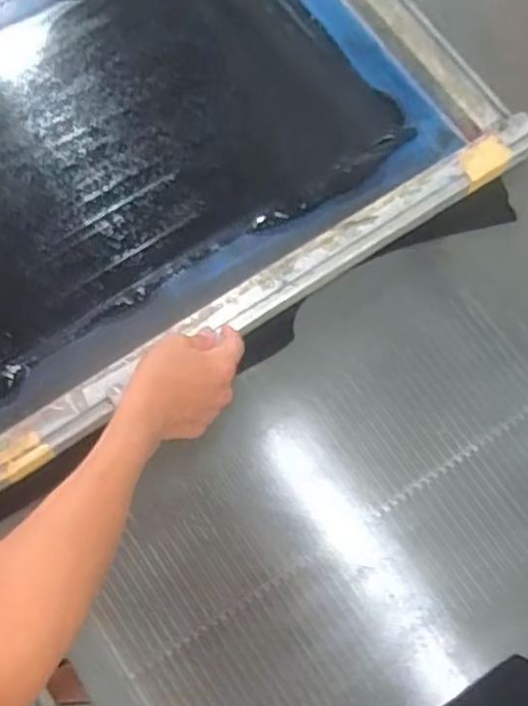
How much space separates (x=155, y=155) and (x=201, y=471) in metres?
0.344

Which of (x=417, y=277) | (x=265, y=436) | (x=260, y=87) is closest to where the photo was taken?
(x=265, y=436)

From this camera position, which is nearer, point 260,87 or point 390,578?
point 390,578

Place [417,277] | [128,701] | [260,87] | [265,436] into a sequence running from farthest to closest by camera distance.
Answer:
[260,87]
[417,277]
[265,436]
[128,701]

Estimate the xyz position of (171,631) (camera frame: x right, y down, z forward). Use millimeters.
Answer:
(-86, 259, 589)

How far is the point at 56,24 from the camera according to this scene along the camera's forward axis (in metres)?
0.817

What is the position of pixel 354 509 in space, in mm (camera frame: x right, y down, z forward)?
(87, 154, 646)

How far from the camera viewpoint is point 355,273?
28.64 inches

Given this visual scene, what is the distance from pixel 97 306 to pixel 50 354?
71mm

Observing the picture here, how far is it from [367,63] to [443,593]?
1.880 ft

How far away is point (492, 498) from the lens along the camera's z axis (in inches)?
25.68

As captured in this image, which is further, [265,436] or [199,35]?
[199,35]

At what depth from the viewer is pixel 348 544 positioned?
2.071ft

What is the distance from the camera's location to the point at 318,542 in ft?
2.069

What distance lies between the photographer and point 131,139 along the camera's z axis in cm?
77.7

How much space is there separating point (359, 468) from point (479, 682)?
0.775ft

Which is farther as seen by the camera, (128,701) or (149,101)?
(149,101)

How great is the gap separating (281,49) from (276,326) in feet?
1.077

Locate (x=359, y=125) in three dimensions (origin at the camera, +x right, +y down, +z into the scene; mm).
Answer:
(100, -233, 803)

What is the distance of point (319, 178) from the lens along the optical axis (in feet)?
2.548

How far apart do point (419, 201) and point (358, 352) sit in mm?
167

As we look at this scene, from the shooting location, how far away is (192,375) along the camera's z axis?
1.857 ft

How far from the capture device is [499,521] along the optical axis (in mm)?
641
